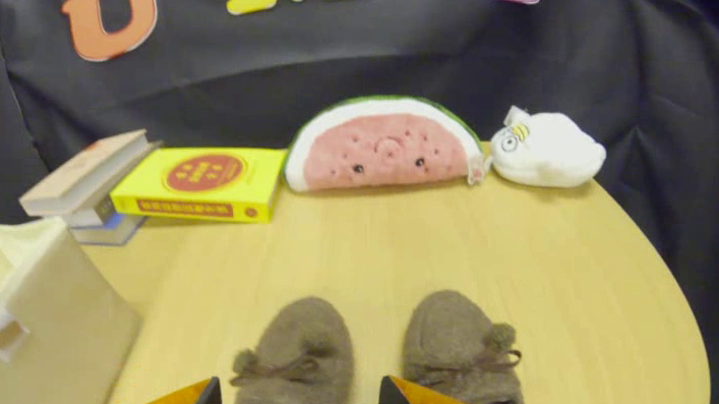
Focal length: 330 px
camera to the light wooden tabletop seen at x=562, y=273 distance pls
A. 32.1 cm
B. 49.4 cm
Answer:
A
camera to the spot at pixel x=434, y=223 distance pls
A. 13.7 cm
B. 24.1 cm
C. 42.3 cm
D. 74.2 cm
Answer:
C
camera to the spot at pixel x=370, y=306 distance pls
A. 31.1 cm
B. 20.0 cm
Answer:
A
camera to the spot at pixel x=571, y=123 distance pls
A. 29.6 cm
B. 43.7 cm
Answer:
B
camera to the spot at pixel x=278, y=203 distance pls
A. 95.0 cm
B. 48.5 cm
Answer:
B
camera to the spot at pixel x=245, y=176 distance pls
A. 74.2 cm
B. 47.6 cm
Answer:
B
